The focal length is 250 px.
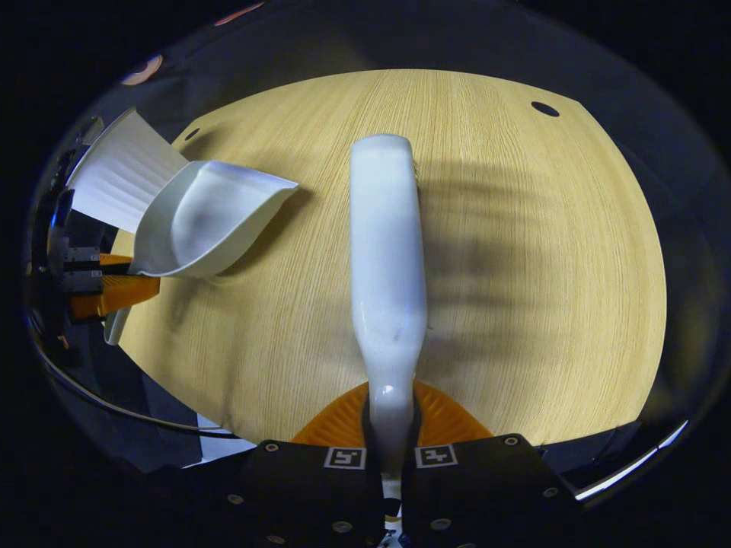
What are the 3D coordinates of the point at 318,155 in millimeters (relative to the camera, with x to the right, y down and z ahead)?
(-53, -154, 254)

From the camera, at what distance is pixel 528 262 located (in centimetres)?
17.5

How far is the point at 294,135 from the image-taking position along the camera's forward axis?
281mm

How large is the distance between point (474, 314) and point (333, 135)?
10.63 inches

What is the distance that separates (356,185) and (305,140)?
0.754ft

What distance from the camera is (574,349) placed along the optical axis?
5.66 inches

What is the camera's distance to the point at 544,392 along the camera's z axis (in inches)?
5.58

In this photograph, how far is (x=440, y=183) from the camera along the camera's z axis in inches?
8.20

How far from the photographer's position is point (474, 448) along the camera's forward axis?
0.057 meters

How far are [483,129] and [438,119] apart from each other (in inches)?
2.10

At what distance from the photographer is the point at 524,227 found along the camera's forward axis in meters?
0.183

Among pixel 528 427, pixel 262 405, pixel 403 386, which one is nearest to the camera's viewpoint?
pixel 403 386

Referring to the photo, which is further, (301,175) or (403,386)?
(301,175)

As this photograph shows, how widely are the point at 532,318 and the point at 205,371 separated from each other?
1.068 ft

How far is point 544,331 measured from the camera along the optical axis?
157 millimetres

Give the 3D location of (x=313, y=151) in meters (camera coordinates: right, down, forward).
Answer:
(-0.061, -0.164, 0.259)

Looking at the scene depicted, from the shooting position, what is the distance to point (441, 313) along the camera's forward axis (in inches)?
7.16

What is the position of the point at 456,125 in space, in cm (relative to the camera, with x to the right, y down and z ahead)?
(10.0, -19.7, 22.8)

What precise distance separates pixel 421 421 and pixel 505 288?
0.139 metres

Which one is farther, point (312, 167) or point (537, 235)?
point (312, 167)

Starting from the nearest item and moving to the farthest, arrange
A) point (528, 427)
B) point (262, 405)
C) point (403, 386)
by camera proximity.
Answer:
point (403, 386) → point (528, 427) → point (262, 405)

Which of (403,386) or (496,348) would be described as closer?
(403,386)

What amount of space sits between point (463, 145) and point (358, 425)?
0.281m
